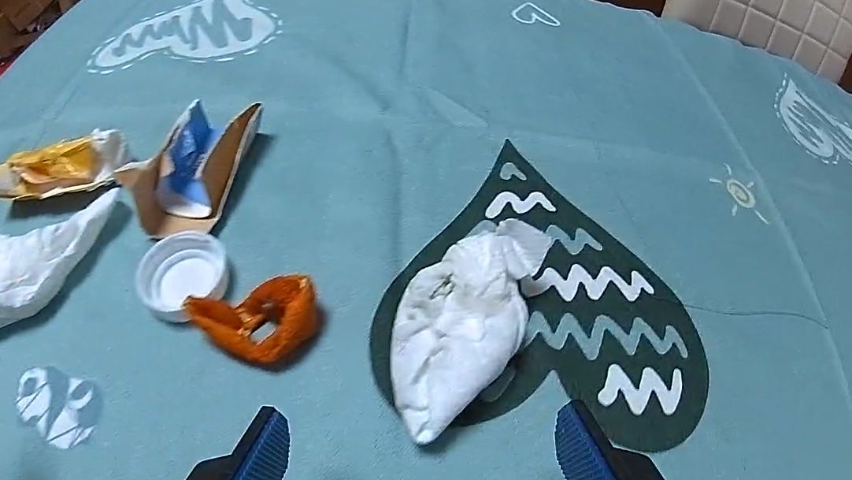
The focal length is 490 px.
### Planning a pinch grasp: is the crumpled white tissue at (x=462, y=325) narrower than the 7.2 centimetres finger gap? Return a boolean.
true

